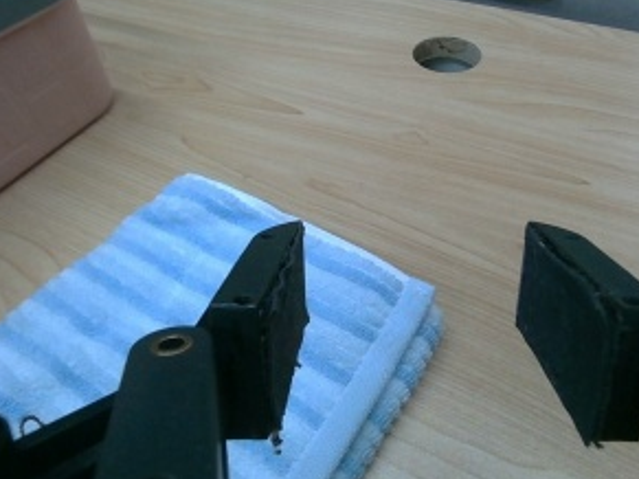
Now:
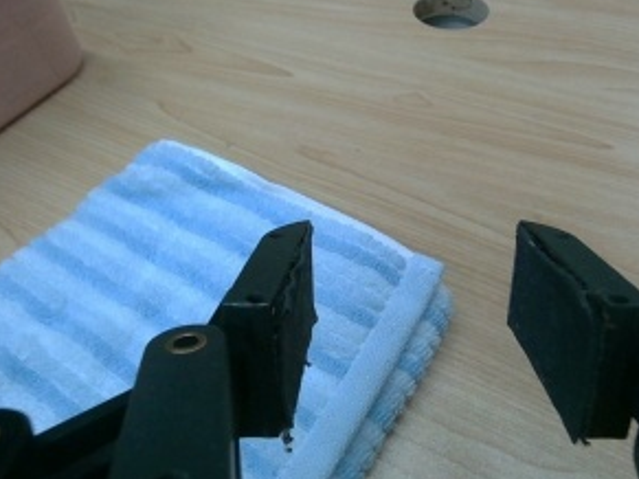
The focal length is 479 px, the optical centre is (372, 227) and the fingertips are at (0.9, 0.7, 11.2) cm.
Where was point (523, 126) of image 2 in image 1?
[510, 163]
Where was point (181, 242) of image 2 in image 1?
[205, 265]
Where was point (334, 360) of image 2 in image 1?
[339, 369]
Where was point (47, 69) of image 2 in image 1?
[82, 106]
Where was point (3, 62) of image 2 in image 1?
[46, 102]
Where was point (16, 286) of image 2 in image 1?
[62, 303]
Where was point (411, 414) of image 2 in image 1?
[406, 418]
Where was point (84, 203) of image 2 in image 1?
[119, 229]
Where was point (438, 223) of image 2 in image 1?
[432, 250]
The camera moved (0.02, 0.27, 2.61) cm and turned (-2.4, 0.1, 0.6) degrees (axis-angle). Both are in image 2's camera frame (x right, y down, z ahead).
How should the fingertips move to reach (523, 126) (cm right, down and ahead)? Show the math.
In image 1: (510, 163)
Lens distortion: small
Without the rotation = (510, 163) rotated by (2.4, -0.1, -0.6) degrees = (509, 141)
Parallax in y = 141 - 126 = 15 px
Pixels from centre = 141 - 227 = -86 px
Depth = (focal length · move down - pixels from centre · move ahead) / parallax = (479 · 0.27 - (-86) · 2.61) / 15 = (129.33 - (-224.46)) / 15 = 353.79 / 15 = 23.6 cm
Right of the camera = (x - centre x) · depth / focal length = (523 - 372) · 23.6 / 479 = 7.4 cm
Down from the camera = (y - centre y) · depth / focal length = (126 - 227) · 23.6 / 479 = -5.0 cm
From the fingertips = (right, down, depth) - fingertips = (7.4, -5.0, 23.6) - (0.9, 0.7, 11.2) = (6.5, -5.7, 12.4) cm
Between the fingers? no
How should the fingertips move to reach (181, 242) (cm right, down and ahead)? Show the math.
In image 1: (205, 265)
Lens distortion: small
Without the rotation = (205, 265) rotated by (2.4, -0.1, -0.6) degrees = (205, 247)
Parallax in x = 205 - 181 = 24 px
Pixels from centre = 205 - 372 = -167 px
Depth = (focal length · move right - pixels from centre · move ahead) / parallax = (479 · 0.02 - (-167) · 2.61) / 24 = (9.58 - (-435.87)) / 24 = 445.45 / 24 = 18.6 cm
Right of the camera = (x - centre x) · depth / focal length = (181 - 372) · 18.6 / 479 = -7.4 cm
Down from the camera = (y - centre y) · depth / focal length = (242 - 227) · 18.6 / 479 = 0.6 cm
From the fingertips = (right, down, depth) - fingertips = (-7.4, 0.6, 18.6) - (0.9, 0.7, 11.2) = (-8.3, -0.1, 7.4) cm
Between the fingers? no
